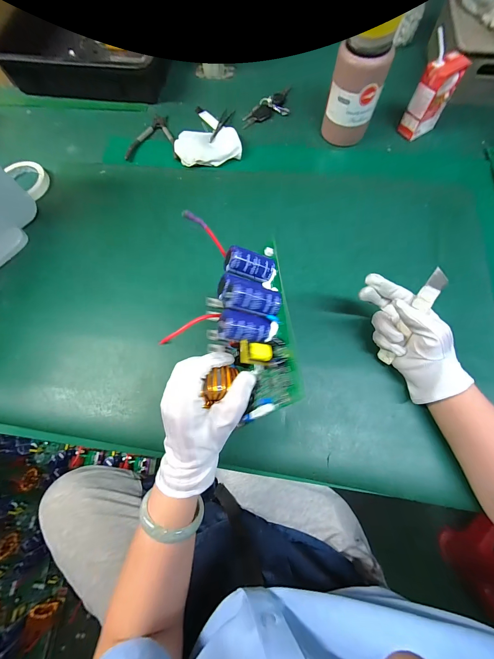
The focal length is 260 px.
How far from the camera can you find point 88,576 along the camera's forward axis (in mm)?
419

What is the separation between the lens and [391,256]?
17.19 inches

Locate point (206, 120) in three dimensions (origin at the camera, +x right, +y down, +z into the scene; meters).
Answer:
(-0.088, -0.451, 0.557)

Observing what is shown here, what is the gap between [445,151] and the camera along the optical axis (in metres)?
0.500

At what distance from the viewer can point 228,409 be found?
0.259 meters

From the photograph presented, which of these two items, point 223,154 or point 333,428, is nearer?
point 333,428

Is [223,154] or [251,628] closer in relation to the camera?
[251,628]

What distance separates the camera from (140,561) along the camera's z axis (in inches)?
10.91

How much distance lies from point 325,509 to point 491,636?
0.256 metres

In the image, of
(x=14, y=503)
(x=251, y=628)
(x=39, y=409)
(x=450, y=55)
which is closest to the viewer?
(x=251, y=628)

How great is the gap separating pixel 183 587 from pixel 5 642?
2.414ft

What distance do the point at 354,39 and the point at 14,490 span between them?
50.02 inches

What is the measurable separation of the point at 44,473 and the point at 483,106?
1407 mm

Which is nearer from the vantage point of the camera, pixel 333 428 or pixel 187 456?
pixel 187 456

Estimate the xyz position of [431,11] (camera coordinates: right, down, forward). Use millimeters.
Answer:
(404, -698, 565)

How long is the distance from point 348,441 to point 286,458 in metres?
0.087

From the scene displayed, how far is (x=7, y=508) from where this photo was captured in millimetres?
716

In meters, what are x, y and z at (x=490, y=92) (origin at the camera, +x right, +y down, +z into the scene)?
(0.474, -0.461, 0.503)

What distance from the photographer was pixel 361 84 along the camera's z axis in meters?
0.426

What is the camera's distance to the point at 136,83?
54.2 cm

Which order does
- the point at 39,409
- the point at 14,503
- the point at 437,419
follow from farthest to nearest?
the point at 14,503
the point at 39,409
the point at 437,419

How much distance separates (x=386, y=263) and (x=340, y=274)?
8.2 centimetres

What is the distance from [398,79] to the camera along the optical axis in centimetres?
56.1
